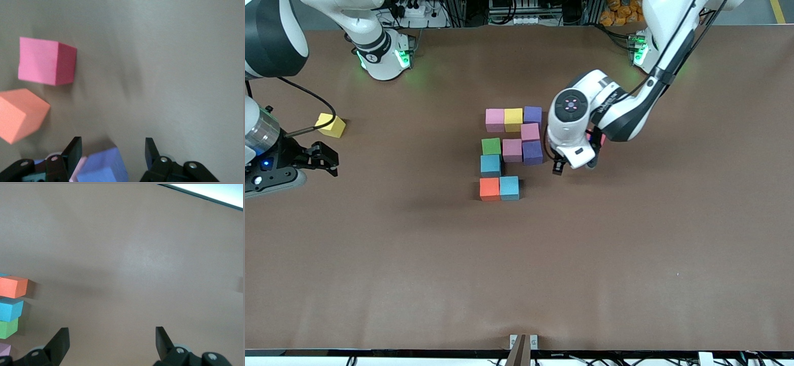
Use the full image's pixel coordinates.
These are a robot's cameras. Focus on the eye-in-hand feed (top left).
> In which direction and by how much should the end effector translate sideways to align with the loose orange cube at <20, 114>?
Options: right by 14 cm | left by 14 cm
left by 14 cm
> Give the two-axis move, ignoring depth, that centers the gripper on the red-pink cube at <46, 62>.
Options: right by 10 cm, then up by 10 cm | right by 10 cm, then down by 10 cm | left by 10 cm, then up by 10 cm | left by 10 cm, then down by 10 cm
left by 10 cm, then up by 10 cm
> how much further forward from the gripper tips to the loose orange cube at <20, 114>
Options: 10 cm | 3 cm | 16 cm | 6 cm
6 cm
